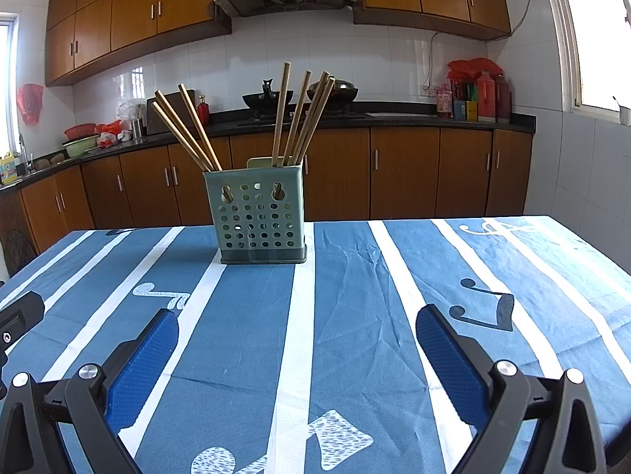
In this photo, the way the perforated green holder located at (258, 228) must go, left or right, to reach the dark music note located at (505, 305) is right.
If the blue-and-white striped cloth located at (297, 404) were picked up and set down at the dark music note, it would have traveled across the image to the right.
Toward the blue-and-white striped cloth located at (297, 404), the chopstick seen end-on located at (163, 115) needs a camera-frame move of 16 cm to the right, 28 cm down and 10 cm back.
